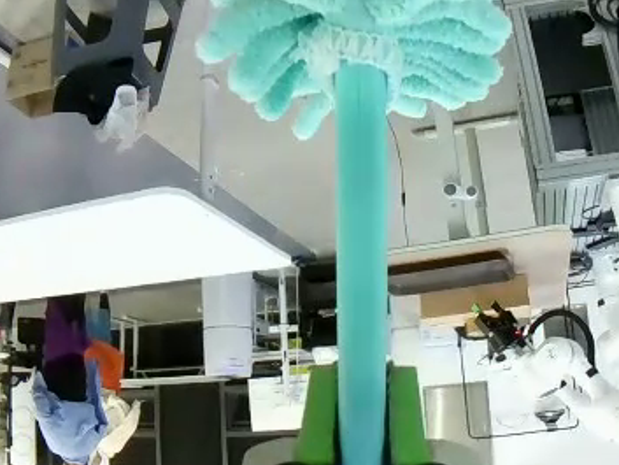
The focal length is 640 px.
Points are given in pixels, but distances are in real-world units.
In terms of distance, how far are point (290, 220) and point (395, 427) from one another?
158.92 inches

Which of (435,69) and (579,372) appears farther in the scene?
(579,372)

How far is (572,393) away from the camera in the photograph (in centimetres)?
164.5

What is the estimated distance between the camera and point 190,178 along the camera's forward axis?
3.430m

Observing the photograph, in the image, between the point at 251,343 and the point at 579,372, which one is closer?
the point at 579,372

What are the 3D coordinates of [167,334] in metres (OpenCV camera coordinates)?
(-1.709, 1.215, 7.441)

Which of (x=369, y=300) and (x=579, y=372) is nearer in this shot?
(x=369, y=300)

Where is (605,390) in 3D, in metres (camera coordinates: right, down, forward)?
(0.816, 0.443, 1.596)

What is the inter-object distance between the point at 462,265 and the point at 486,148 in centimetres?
137.7

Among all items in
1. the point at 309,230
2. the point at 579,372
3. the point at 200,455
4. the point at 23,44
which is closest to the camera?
the point at 579,372

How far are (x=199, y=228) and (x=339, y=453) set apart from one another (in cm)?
134.4

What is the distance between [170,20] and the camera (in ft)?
6.424

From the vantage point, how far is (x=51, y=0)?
1.973 meters

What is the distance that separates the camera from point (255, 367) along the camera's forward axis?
5432 millimetres

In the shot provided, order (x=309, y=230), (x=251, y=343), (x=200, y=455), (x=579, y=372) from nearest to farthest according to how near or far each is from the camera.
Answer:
1. (x=579, y=372)
2. (x=309, y=230)
3. (x=251, y=343)
4. (x=200, y=455)

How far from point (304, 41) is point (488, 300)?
1947mm

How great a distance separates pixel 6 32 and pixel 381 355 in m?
2.448

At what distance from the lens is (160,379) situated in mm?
7302

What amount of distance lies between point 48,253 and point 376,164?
163.4 centimetres

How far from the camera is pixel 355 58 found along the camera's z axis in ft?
0.355

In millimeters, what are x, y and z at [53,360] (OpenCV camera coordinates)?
(-1858, 921, 4291)

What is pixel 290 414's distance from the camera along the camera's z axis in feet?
16.701

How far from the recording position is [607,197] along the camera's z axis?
170.8 centimetres
